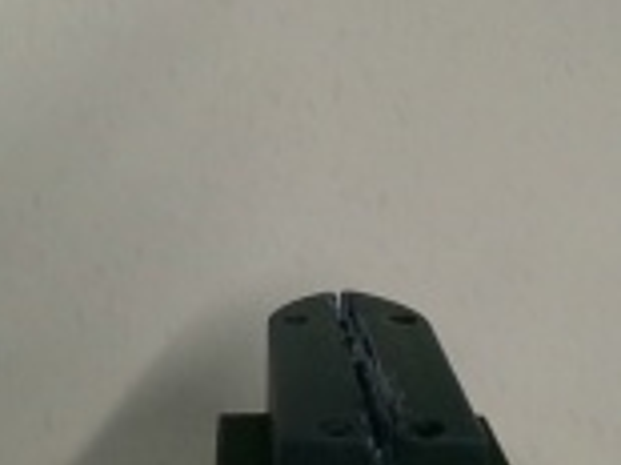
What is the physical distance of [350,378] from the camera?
0.085 meters

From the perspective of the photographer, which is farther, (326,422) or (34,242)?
(34,242)

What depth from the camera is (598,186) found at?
0.494ft

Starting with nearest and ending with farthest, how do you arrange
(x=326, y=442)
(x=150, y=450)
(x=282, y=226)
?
(x=326, y=442) → (x=150, y=450) → (x=282, y=226)

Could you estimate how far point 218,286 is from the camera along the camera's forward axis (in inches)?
4.97

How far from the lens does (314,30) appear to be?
0.152 metres

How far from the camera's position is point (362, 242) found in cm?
13.5

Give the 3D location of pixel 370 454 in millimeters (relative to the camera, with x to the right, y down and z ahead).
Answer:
(5, 20, 75)

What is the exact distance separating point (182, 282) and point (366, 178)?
0.035 meters

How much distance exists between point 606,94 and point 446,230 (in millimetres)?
45

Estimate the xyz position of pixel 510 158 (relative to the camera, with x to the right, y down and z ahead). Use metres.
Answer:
(0.033, -0.012, 0.149)

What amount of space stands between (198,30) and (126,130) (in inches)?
0.91

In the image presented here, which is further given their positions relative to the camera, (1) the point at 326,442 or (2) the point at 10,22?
(2) the point at 10,22

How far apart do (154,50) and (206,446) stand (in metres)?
0.065

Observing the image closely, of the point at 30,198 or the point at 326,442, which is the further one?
the point at 30,198

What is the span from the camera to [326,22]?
153mm

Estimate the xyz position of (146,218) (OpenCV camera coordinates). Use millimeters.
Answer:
(-24, -2, 129)

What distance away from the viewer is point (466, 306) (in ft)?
0.441

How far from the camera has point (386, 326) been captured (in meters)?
0.094

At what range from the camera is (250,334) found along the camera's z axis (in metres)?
0.124

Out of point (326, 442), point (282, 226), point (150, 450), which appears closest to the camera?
point (326, 442)

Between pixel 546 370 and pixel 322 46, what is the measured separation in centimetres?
6.5

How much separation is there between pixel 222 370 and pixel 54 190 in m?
0.037
